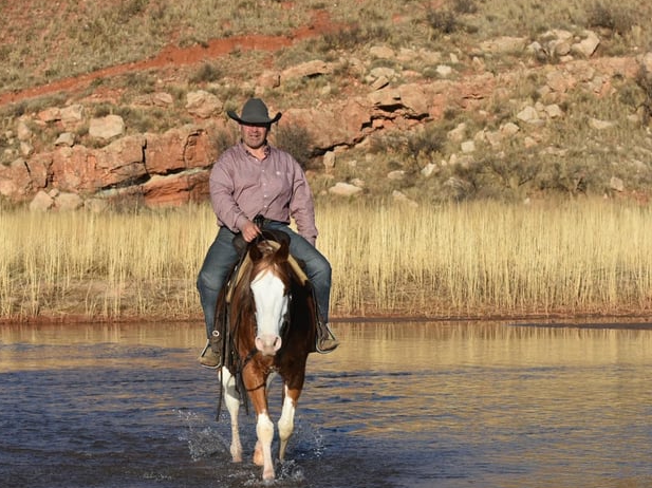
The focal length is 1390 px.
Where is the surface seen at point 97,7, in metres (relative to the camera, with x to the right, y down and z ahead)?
(-9.77, -10.11, 59.33)

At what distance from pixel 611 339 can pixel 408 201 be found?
73.4 ft

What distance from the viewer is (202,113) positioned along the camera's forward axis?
4671 centimetres

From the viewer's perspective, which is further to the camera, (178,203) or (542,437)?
(178,203)

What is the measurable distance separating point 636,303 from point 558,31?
32174mm

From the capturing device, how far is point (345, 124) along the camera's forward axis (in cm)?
4622

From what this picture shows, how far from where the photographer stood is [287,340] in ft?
29.7

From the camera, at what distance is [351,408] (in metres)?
12.4

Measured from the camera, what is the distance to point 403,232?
24.0 m

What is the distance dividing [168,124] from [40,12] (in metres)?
17.1

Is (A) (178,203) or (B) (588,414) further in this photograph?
(A) (178,203)

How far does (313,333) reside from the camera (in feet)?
30.9

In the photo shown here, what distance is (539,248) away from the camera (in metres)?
22.8

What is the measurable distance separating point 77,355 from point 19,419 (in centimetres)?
467

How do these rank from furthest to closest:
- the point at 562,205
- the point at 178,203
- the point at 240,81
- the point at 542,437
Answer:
the point at 240,81, the point at 178,203, the point at 562,205, the point at 542,437

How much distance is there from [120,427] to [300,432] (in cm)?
150

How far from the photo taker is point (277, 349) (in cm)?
821

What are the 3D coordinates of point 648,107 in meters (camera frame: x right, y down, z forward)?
(10.88, -4.62, 46.91)

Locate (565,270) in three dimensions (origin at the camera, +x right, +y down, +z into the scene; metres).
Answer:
(3.87, 0.44, 22.41)

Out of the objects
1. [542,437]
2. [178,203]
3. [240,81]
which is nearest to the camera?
[542,437]

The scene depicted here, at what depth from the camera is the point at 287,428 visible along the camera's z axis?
9.27m

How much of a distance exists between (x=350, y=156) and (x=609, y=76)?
34.6ft

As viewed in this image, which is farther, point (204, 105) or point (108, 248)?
point (204, 105)
